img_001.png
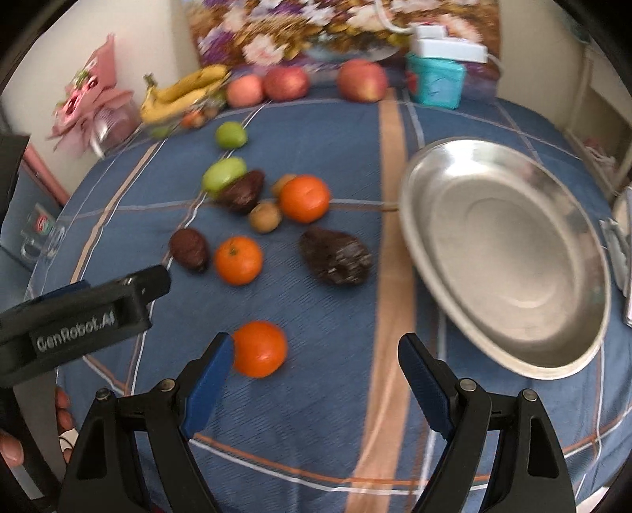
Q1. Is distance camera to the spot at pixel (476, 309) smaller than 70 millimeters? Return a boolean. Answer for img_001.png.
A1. false

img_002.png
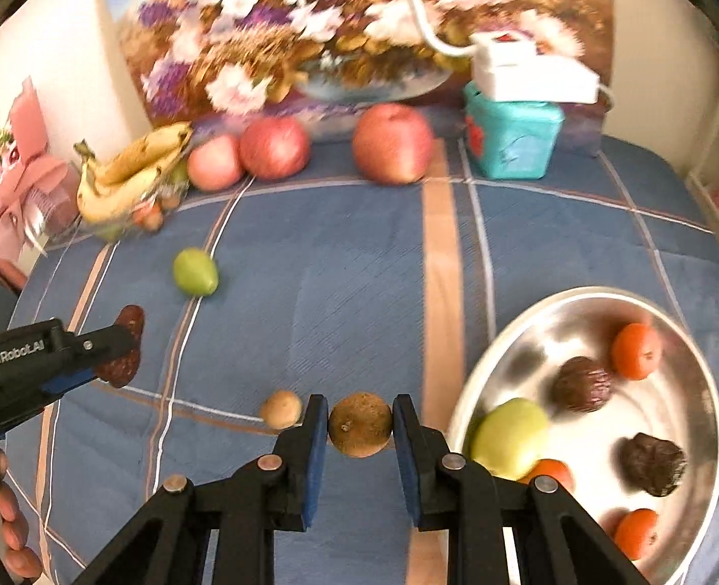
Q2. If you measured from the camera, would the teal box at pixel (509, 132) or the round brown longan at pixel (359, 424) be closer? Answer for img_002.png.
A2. round brown longan

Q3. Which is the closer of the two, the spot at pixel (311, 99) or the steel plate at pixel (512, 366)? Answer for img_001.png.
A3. steel plate at pixel (512, 366)

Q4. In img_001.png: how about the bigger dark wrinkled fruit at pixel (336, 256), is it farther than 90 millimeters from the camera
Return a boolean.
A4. true

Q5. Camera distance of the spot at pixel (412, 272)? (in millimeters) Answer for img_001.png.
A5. 165

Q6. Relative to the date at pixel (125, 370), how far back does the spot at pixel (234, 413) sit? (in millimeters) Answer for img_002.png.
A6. 54

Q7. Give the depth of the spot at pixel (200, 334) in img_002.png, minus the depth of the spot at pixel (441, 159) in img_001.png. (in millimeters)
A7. 45

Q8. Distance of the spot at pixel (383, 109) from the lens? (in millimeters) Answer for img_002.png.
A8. 249

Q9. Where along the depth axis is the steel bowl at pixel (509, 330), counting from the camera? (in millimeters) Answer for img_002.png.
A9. 163

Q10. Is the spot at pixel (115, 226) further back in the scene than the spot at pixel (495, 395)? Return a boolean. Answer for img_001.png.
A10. true

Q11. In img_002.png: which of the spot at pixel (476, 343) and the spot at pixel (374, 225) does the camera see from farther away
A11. spot at pixel (374, 225)

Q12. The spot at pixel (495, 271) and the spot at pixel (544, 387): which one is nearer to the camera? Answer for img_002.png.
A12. spot at pixel (544, 387)

